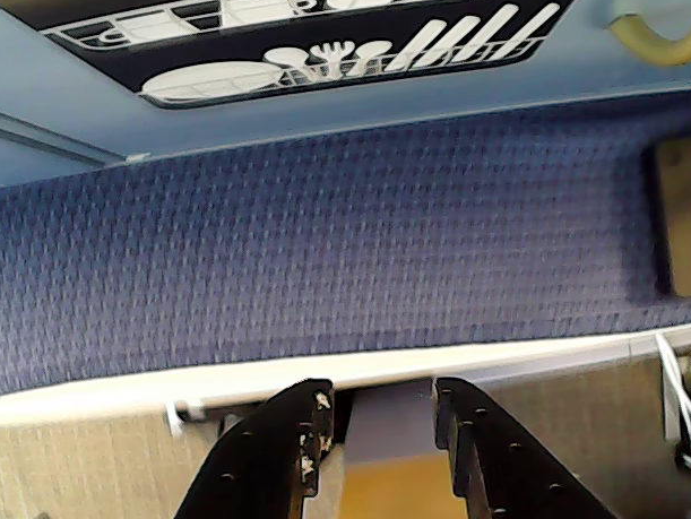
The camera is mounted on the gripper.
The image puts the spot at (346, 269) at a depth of 23.6 cm.
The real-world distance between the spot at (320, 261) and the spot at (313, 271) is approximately 0.4 cm.
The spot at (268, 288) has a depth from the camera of 23.8 cm.
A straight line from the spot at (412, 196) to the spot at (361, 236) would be 2.0 cm long.
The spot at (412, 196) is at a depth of 23.2 cm.
